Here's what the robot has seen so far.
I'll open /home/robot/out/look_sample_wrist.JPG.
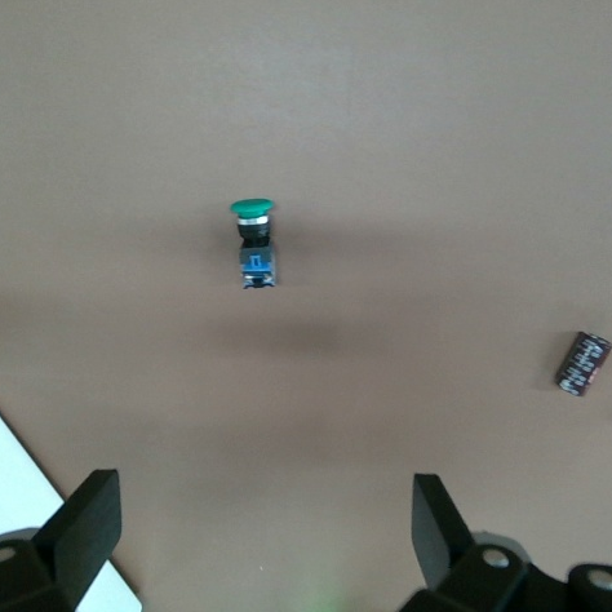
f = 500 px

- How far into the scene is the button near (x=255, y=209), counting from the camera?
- 0.440 m
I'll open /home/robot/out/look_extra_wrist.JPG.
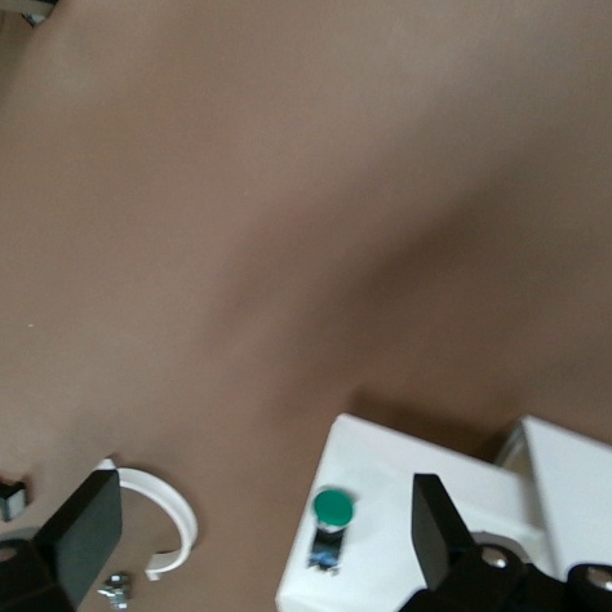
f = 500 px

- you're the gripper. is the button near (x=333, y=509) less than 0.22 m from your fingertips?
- no
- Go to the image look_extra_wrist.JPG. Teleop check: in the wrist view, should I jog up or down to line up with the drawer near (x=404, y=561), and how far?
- down: 0.256 m
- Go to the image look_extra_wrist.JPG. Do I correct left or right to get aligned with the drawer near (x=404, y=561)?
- right
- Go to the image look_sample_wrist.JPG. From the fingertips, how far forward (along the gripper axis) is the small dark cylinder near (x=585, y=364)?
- 0.332 m
